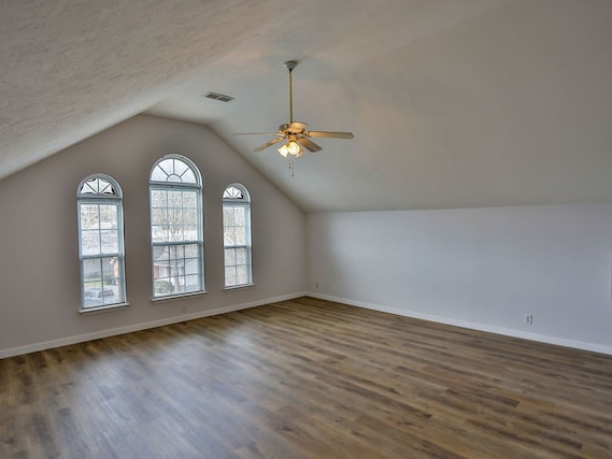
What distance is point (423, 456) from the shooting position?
264cm

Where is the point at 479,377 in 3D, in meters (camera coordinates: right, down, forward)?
(1.81, 1.55, 3.91)

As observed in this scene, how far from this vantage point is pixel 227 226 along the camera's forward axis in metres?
7.04

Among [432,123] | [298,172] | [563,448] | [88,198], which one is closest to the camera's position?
[563,448]

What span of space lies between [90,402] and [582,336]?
18.4 ft

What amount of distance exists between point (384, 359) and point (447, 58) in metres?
3.34

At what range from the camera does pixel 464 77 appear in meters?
3.68

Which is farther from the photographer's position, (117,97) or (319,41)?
(319,41)

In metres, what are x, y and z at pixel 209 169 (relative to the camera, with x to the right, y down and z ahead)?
(-1.71, -1.06, 6.61)

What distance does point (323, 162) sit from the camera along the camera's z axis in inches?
240

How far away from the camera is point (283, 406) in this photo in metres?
3.37

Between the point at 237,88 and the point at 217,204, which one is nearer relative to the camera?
the point at 237,88

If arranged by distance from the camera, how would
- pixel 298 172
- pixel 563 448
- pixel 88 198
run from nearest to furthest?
pixel 563 448 < pixel 88 198 < pixel 298 172

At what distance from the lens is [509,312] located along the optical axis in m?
5.31

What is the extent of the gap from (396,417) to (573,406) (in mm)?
1590

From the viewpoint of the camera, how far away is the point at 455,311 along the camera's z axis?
5886 mm

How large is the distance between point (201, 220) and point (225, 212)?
584 millimetres

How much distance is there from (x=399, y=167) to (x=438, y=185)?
2.06 feet

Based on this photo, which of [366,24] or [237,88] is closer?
[366,24]

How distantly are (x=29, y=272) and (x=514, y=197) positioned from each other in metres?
6.45

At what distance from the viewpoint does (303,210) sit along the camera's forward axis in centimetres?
816

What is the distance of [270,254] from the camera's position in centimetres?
761

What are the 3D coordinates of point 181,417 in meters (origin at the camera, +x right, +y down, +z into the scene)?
(-1.07, 1.61, 3.20)
